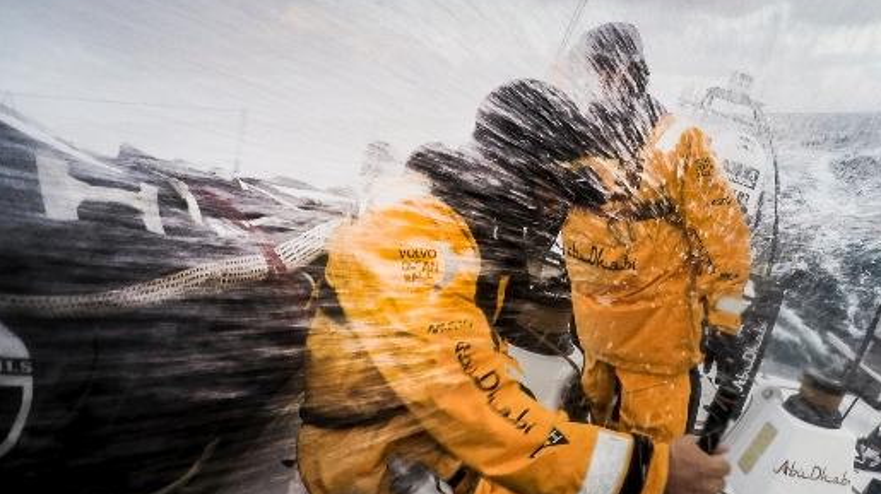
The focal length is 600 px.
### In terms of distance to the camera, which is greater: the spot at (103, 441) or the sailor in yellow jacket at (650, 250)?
the sailor in yellow jacket at (650, 250)

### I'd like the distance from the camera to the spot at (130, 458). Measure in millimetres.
827 millimetres

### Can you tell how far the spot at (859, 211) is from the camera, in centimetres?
130.3 centimetres

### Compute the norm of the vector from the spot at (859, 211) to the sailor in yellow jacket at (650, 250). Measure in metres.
0.621 metres

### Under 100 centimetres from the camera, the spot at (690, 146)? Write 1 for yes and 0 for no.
0

